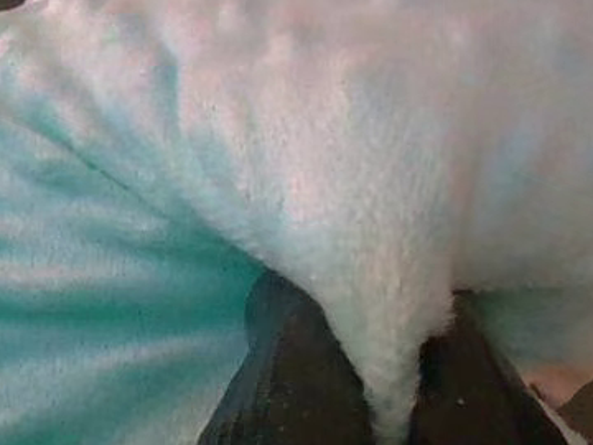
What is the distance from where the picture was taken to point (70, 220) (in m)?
0.11

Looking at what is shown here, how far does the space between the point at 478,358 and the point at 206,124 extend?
1.98 inches

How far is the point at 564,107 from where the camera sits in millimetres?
102

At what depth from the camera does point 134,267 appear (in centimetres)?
10.0

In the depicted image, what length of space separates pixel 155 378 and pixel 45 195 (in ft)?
0.12

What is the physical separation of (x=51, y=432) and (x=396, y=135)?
2.35 inches

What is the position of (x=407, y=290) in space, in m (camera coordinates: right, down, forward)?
(0.012, 0.007, 0.071)

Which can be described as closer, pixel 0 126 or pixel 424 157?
pixel 424 157

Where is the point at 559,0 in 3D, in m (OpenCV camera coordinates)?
(0.049, -0.042, 0.125)

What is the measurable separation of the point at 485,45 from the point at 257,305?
0.05m

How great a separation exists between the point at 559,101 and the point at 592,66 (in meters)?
0.01

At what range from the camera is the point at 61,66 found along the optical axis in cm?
12.2

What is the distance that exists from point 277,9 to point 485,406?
3.12 inches

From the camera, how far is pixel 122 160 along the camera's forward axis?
0.347 feet

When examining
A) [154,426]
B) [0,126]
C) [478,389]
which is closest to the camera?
[478,389]

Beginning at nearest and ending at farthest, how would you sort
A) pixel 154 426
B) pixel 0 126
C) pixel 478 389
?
1. pixel 478 389
2. pixel 154 426
3. pixel 0 126

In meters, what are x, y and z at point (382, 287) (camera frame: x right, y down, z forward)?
(0.009, 0.007, 0.071)

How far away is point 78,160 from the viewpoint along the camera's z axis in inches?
4.40

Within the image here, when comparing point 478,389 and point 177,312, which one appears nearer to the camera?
point 478,389

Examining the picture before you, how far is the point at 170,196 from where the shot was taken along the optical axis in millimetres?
100

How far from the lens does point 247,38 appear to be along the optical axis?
108mm

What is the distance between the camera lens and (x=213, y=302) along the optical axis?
0.325ft

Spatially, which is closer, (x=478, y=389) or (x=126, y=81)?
(x=478, y=389)
